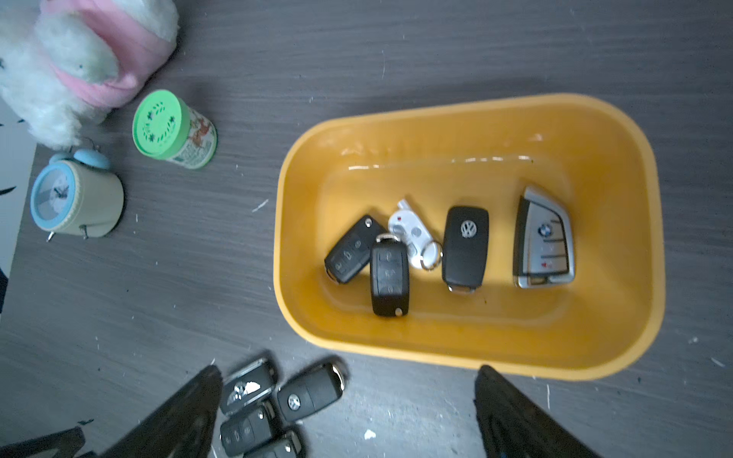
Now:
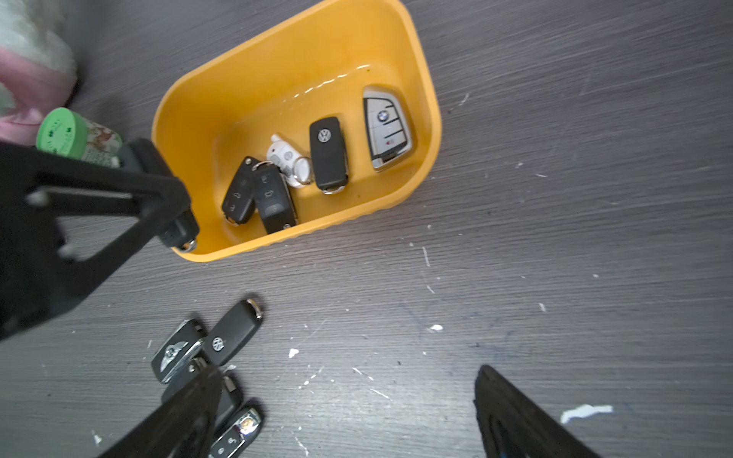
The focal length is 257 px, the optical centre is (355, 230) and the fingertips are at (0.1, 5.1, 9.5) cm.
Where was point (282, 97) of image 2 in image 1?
[419, 158]
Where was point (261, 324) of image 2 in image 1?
[342, 394]
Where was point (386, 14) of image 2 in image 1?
[613, 139]
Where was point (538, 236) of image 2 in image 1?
[691, 427]
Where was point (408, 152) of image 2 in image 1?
[564, 283]
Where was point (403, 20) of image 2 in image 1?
[644, 163]
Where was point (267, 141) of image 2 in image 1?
[392, 204]
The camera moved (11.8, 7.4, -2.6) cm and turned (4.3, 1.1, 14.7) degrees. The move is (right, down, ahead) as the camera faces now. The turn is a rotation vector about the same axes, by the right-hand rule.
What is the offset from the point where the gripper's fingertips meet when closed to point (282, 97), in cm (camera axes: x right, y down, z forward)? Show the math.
Same point in image 1: (419, 158)
Lens distortion: small
Corrected for the turn = (419, 158) rotated by (-4.3, -1.1, -14.7) degrees = (395, 166)
Parallax in x = 395 − 282 = 113 px
Pixels from centre = 395 − 355 = 40 px
Depth = (focal length × move right − pixels from centre × move ahead) ÷ parallax = (257 × 11.8 − 40 × (-2.6)) ÷ 113 = (3032.6 − (-104)) ÷ 113 = 3136.6 ÷ 113 = 27.8 cm
Right of the camera ≈ -7.9 cm
Down from the camera ≈ -13.3 cm
Offset = (right, down, depth) − fingertips = (-7.9, -13.3, 27.8) − (0.1, 5.1, 9.5) = (-8.0, -18.4, 18.3) cm
Would the fingertips close on that exact spot? no
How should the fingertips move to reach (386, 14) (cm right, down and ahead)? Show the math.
Same point in image 1: (613, 139)
Lens distortion: small
Corrected for the turn = (613, 139) rotated by (-4.3, -1.1, -14.7) degrees = (568, 103)
Parallax in x = 568 − 386 = 182 px
Pixels from centre = 568 − 355 = 213 px
Depth = (focal length × move right − pixels from centre × move ahead) ÷ parallax = (257 × 11.8 − 213 × (-2.6)) ÷ 182 = (3032.6 − (-553.8)) ÷ 182 = 3586.4 ÷ 182 = 19.7 cm
Right of the camera ≈ 2.4 cm
Down from the camera ≈ -15.4 cm
Offset = (right, down, depth) − fingertips = (2.4, -15.4, 19.7) − (0.1, 5.1, 9.5) = (2.3, -20.5, 10.2) cm
Would the fingertips close on that exact spot? no
